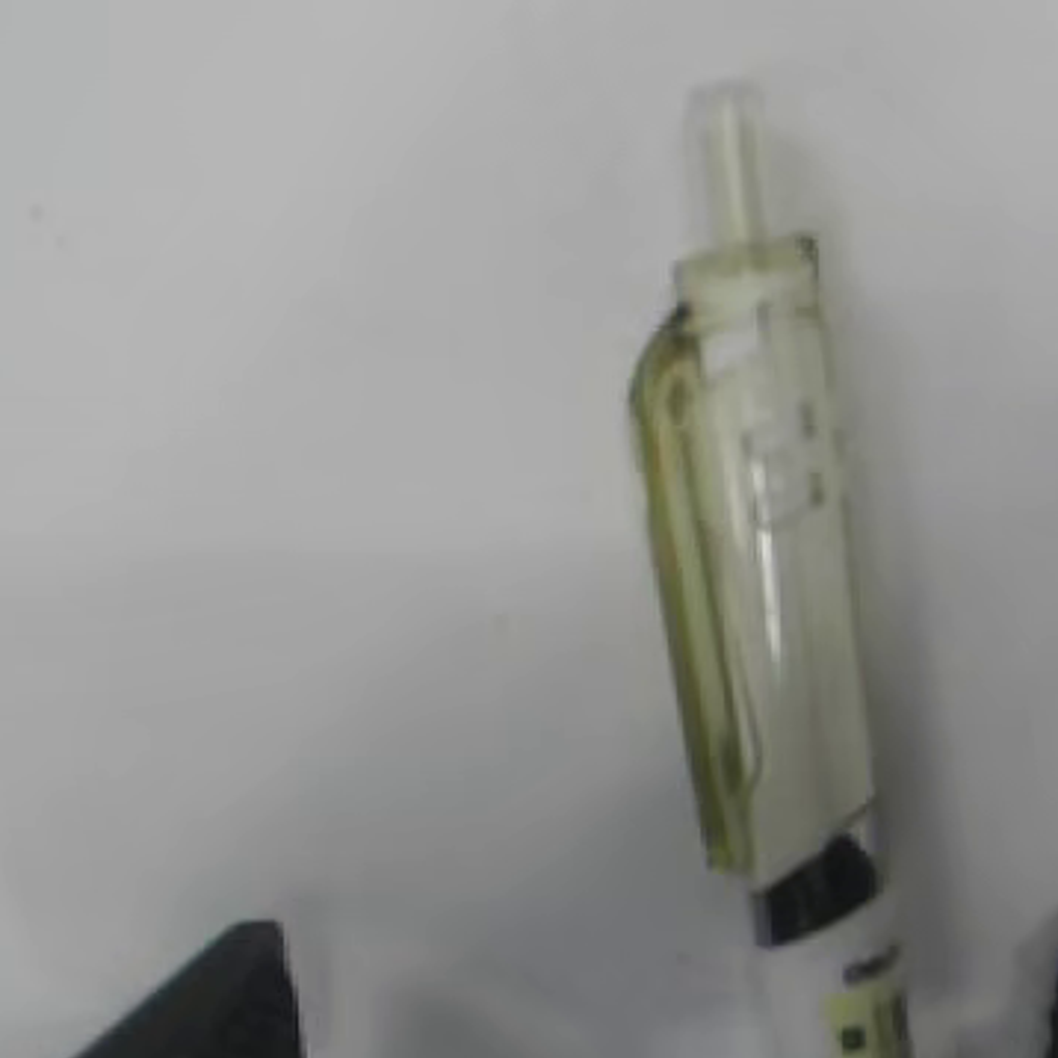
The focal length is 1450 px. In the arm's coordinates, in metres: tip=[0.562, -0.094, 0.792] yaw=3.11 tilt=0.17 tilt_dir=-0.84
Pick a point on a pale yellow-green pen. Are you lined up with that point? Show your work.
Pale yellow-green pen: at (793, 766)
Where the gripper would land: (672, 931)
Offset right in the picture ≈ 0.010 m
Offset up in the picture ≈ 0.018 m
Picture right, in the arm's axes = (cos(yaw), sin(yaw)) = (cos(3.11), sin(3.11)) = (-1.000, 0.032)
Picture up, in the arm's axes = (-sin(yaw), cos(yaw)) = (-0.032, -1.000)
Move = offset right × picture right + offset up × picture up = 0.010 × (-1.000, 0.032) + 0.018 × (-0.032, -1.000) = (-0.011, -0.018) m
Goal = tip + move = (0.562, -0.094) + (-0.011, -0.018) = (0.551, -0.112) m
Distance to move = √((-0.011)² + (-0.018)²) = 0.021 m
Lined up (within 0.02 m)? 0.021 ≥ 0.02, so no
